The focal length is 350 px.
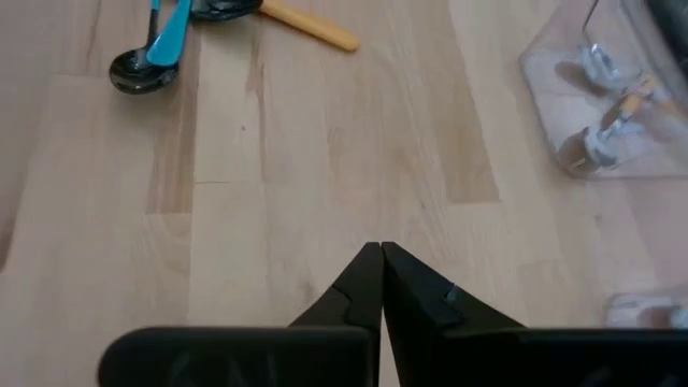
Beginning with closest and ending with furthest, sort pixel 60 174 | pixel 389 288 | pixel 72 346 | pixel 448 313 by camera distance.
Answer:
1. pixel 448 313
2. pixel 389 288
3. pixel 72 346
4. pixel 60 174

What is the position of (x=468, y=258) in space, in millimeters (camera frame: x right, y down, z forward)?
(91, 47, 259)

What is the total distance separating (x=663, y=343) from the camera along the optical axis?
0.035 metres

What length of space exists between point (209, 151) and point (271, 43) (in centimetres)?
10.8

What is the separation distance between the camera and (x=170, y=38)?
0.831 feet

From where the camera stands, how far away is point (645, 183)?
333mm

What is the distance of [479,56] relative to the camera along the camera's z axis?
33.9 cm

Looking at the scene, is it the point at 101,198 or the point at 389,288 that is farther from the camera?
the point at 101,198

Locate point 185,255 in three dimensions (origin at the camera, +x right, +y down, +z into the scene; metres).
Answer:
(-0.098, 0.037, 0.212)

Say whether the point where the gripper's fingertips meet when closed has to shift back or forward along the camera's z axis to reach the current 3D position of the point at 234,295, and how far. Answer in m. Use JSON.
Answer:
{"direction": "forward", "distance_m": 0.102}

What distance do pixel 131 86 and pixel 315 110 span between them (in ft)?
0.404

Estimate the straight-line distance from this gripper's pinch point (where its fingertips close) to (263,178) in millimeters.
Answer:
151

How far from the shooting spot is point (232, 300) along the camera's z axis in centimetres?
21.0

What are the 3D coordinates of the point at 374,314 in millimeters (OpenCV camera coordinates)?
(5, 22, 63)

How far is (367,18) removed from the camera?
0.319 meters

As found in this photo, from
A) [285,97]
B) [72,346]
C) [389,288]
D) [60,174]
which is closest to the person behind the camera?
[389,288]

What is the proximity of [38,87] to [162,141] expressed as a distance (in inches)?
3.38

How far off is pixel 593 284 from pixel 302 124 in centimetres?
26.4

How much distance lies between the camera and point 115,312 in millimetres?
193

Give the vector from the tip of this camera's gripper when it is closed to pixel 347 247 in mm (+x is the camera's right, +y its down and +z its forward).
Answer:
(-9, 18, 130)

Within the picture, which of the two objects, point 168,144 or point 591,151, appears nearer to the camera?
point 168,144

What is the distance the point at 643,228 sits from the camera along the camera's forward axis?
0.312 metres

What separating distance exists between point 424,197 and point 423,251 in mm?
42

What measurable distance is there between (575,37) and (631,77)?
0.077 meters

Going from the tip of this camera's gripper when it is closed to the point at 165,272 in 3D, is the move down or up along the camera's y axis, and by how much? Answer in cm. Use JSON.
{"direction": "down", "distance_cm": 2.8}

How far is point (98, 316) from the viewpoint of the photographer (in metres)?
0.191

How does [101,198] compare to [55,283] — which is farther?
[101,198]
